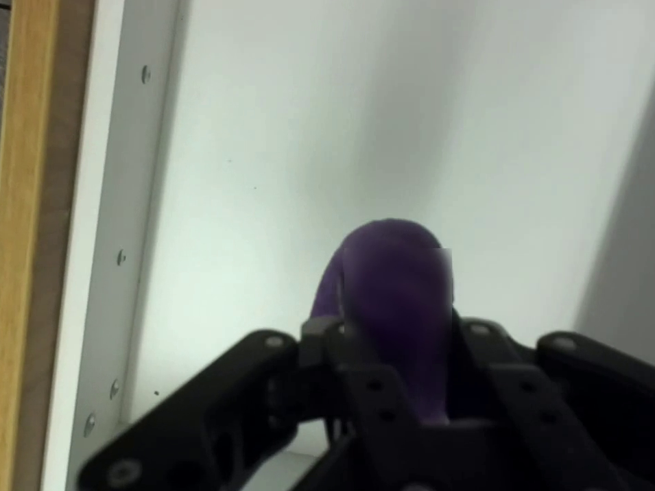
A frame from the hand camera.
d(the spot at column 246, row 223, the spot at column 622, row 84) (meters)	0.25
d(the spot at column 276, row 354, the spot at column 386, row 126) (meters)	0.23
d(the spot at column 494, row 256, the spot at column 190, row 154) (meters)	0.21
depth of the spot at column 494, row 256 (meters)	0.34
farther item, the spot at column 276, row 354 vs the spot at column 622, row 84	spot at column 622, row 84
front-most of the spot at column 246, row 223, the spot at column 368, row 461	spot at column 368, row 461
